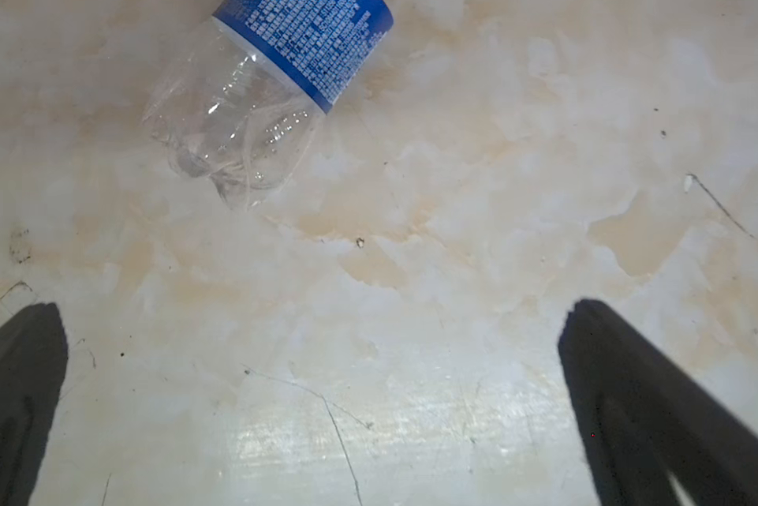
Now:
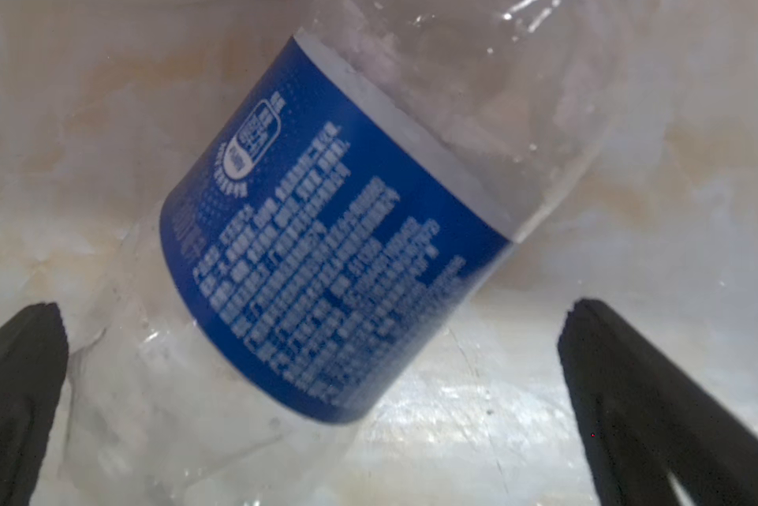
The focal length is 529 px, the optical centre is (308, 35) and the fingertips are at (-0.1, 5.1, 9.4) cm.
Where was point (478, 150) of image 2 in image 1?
out of view
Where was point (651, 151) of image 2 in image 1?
[458, 10]
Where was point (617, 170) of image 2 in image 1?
[443, 22]
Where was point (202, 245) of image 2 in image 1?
[248, 12]
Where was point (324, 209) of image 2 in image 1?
out of view
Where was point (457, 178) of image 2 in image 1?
out of view
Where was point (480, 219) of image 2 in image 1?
out of view
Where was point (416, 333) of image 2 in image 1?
[350, 50]
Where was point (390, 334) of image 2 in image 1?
[338, 48]
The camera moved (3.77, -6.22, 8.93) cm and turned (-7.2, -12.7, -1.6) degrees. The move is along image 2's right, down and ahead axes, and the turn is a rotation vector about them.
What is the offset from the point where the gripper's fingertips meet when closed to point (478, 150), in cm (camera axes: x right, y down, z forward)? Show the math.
In image 1: out of view, so can't triangulate
Depth by eye ≈ 8.2 cm
Right of the camera = (x − centre x) × depth / focal length = (478 − 308) × 8.2 / 529 = 2.6 cm
Down from the camera = (y − centre y) × depth / focal length = (150 − 35) × 8.2 / 529 = 1.8 cm
From the fingertips = (right, down, depth) − fingertips = (2.6, 1.8, 8.2) − (-0.1, 5.1, 9.4) = (2.7, -3.3, -1.2) cm
Would closing now pinch that exact spot? no
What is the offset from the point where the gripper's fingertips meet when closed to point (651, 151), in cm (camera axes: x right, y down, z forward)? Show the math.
In image 1: (458, 10)
Lens distortion: small
Corrected for the turn = (458, 10) rotated by (7.2, 12.7, 1.6) degrees = (601, -57)
Parallax in y = -57 − 151 = -208 px
Pixels from centre = -57 − 35 = -92 px
Depth = (focal length × move down − pixels from centre × move ahead) / parallax = (529 × (-6.22) − (-92) × 8.93) / (-208) = (-3290.38 − (-821.56)) / (-208) = -2468.82 / (-208) = 11.9 cm
Right of the camera ≈ 7.7 cm
Down from the camera ≈ 2.4 cm
From the fingertips = (right, down, depth) − fingertips = (7.7, 2.4, 11.9) − (-0.1, 5.1, 9.4) = (7.8, -2.7, 2.5) cm
Would closing now pinch that exact spot? no
